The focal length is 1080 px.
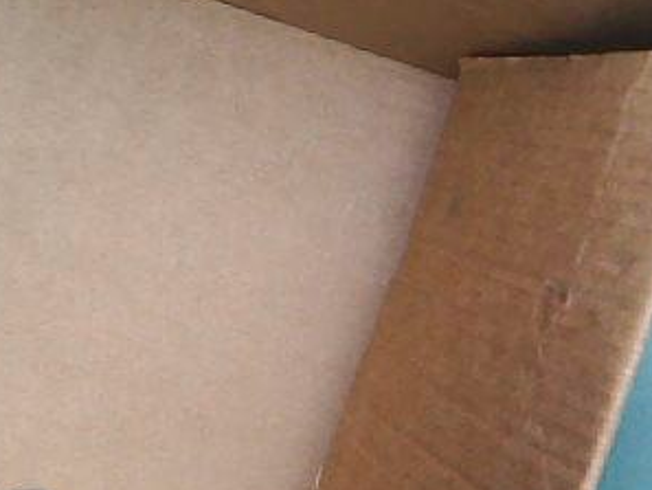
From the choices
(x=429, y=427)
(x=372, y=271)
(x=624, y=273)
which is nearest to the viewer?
(x=624, y=273)

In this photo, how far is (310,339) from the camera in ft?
0.993

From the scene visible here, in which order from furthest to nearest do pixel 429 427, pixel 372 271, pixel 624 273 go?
pixel 372 271 > pixel 429 427 > pixel 624 273

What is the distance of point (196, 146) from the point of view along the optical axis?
313mm

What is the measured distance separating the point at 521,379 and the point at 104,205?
151mm

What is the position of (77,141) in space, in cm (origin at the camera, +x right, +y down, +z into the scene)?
(-7.0, -2.9, 31.9)

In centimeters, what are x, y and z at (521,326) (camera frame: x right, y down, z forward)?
(4.0, 1.7, 21.8)

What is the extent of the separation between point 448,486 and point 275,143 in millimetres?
123

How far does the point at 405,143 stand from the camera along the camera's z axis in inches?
11.92

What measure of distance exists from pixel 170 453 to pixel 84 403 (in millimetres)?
28

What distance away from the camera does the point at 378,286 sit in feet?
0.987

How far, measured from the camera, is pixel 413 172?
0.989 feet

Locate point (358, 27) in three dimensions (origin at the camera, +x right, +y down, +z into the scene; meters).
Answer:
(0.009, -0.057, 0.287)

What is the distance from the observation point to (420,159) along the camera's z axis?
0.989 feet

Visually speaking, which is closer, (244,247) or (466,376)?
(466,376)

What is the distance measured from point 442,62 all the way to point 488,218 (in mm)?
61

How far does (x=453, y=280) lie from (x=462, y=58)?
0.063 m

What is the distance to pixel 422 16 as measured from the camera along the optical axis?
0.853 feet

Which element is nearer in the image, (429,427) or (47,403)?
(429,427)

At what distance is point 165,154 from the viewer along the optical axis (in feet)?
1.032

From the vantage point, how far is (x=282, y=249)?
0.306m

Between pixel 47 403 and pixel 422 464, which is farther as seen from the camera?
pixel 47 403

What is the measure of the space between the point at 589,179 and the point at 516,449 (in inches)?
2.17
